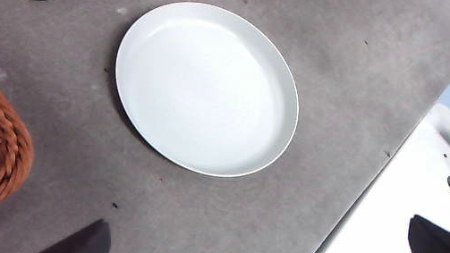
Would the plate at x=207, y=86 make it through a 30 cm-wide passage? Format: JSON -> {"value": true}
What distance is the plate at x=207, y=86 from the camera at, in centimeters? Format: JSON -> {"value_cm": 40.5}
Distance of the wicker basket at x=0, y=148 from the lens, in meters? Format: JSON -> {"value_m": 0.254}
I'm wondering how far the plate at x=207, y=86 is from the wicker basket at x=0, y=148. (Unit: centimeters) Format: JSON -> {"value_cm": 19.4}
